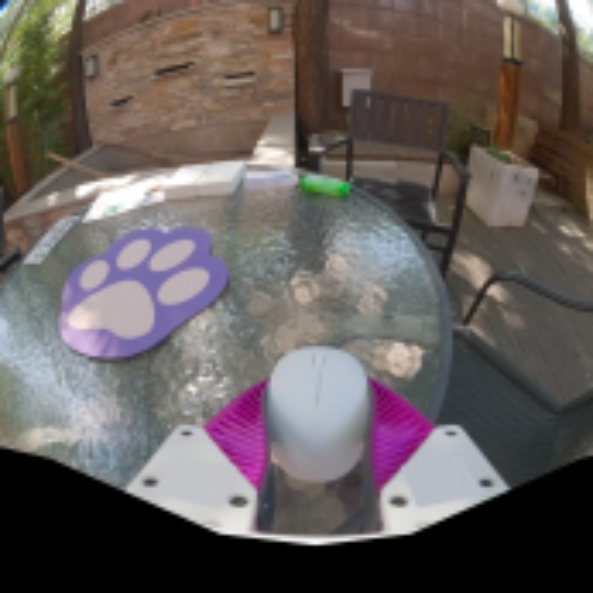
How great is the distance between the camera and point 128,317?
0.316m

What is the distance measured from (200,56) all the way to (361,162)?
2118mm

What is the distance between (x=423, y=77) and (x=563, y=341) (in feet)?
10.346

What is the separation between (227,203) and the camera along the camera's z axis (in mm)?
513

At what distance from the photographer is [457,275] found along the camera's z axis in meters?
1.482

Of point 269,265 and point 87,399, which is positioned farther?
point 269,265

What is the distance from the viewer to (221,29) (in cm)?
202.1

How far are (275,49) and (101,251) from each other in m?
2.999

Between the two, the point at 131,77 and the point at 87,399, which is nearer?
the point at 87,399

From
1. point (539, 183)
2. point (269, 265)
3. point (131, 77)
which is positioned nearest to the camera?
point (269, 265)

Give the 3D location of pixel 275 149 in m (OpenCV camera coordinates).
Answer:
(-0.134, -0.878, 1.645)

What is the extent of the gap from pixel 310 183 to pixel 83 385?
1.606 ft

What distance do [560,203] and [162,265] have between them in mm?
3862

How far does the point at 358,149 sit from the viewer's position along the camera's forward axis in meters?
2.298

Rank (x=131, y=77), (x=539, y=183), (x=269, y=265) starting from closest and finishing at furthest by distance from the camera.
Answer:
1. (x=269, y=265)
2. (x=131, y=77)
3. (x=539, y=183)

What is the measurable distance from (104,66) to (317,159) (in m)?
3.375

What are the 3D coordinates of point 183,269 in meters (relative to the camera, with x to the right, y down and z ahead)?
(-0.150, -0.034, 0.377)

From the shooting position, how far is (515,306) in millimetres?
1279

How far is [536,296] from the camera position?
131.7 centimetres

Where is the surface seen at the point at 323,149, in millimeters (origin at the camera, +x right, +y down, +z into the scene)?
(98, -551, 1028)

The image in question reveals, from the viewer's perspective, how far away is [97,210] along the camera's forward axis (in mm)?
551

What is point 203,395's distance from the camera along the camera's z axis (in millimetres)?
250

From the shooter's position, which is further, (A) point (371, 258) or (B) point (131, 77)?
(B) point (131, 77)
